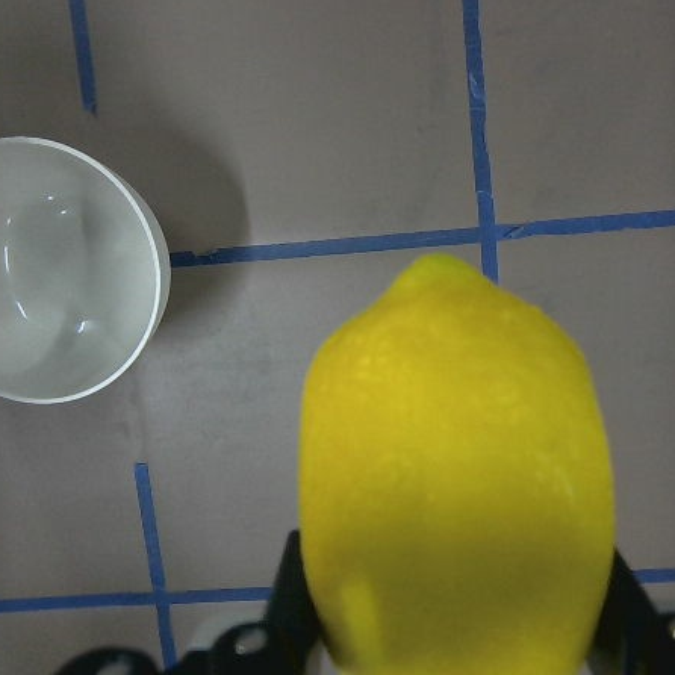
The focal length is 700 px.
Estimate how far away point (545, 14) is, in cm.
42.1
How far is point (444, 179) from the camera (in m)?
0.441
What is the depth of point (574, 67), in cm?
42.5
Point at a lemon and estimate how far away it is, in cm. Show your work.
Position in the image: (456, 477)
Opposite edges: (300, 464), (609, 464)
Span in the image = 609 - 300 = 309 px
True span ≈ 5.6 cm
Depth = focal length × true span / span in the image = 700 × 5.6 / 309 = 12.7 cm
